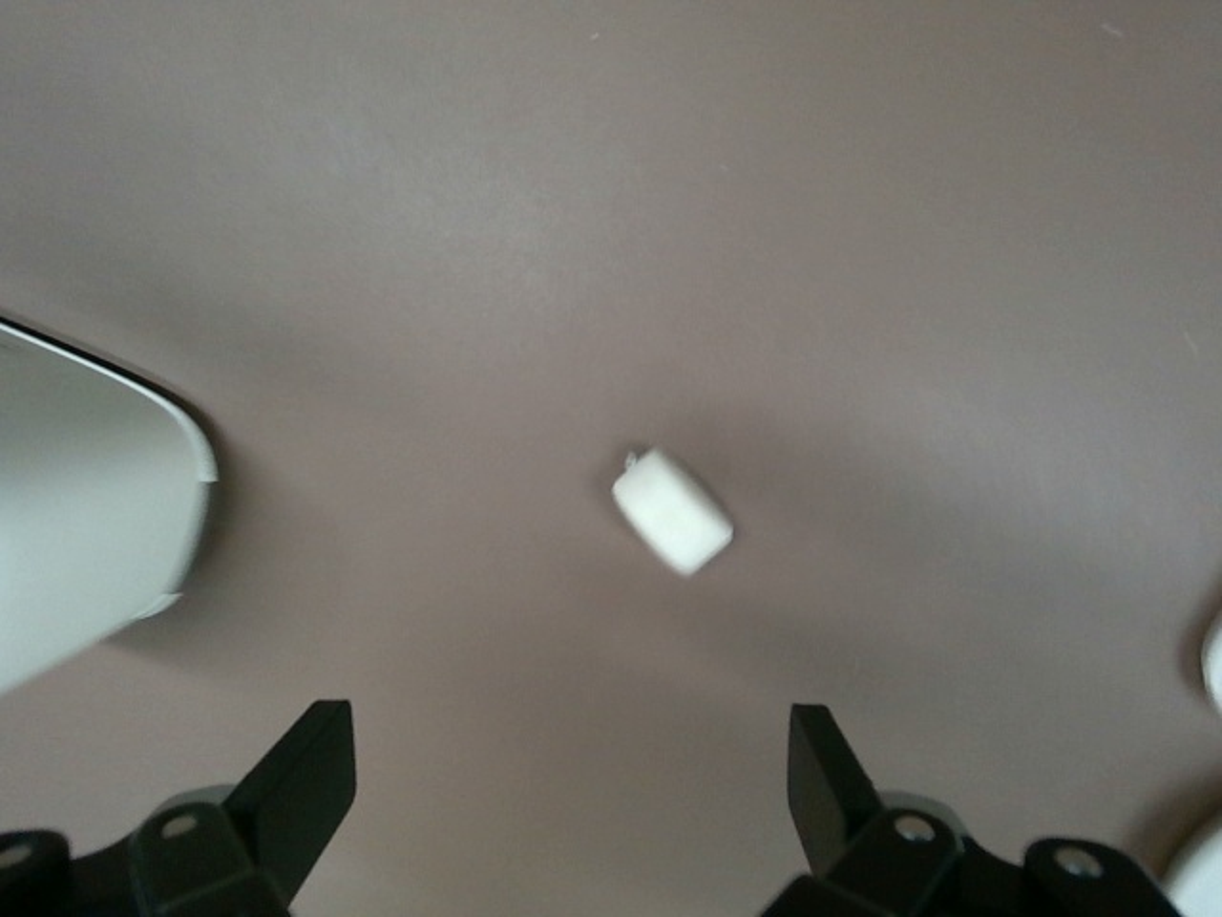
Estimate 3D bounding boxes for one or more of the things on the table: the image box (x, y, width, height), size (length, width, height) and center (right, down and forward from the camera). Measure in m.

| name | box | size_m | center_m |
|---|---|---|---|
| small white object | [613, 449, 120, 126] | [0.062, 0.038, 0.031] | [0.031, 0.025, 0.388] |

